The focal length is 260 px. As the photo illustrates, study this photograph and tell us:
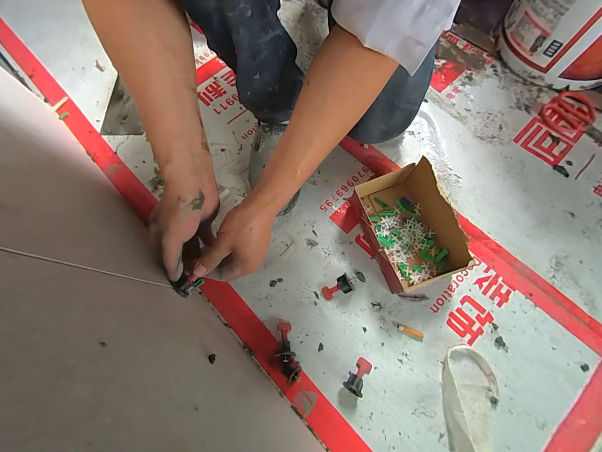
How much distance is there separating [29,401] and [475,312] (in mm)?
528

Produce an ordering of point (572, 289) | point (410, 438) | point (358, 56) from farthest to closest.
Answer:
point (572, 289) → point (410, 438) → point (358, 56)

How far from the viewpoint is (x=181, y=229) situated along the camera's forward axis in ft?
1.13

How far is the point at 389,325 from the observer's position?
43.5cm

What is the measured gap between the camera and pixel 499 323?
43.3 centimetres

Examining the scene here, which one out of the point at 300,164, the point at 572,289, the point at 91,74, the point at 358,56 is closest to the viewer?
the point at 358,56

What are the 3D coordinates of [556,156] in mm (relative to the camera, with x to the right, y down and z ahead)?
(521, -141, 536)

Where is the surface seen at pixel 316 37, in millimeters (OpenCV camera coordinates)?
(41, -488, 680)

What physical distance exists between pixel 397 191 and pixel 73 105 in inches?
30.07

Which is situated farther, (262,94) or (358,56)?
(262,94)

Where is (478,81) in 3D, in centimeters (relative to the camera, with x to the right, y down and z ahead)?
(41.2, -33.6, 60.9)

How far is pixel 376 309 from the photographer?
0.44 metres

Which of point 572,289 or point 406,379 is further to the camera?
point 572,289

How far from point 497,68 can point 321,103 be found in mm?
589

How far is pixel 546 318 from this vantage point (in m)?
0.43

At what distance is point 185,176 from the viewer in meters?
0.33

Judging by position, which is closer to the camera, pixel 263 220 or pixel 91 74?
pixel 263 220

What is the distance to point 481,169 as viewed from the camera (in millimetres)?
525

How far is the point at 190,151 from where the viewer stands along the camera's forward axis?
332 mm

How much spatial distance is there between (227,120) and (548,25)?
26.72 inches

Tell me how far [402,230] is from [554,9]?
20.31 inches

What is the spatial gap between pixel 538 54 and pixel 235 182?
27.46 inches

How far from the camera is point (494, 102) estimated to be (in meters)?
0.58
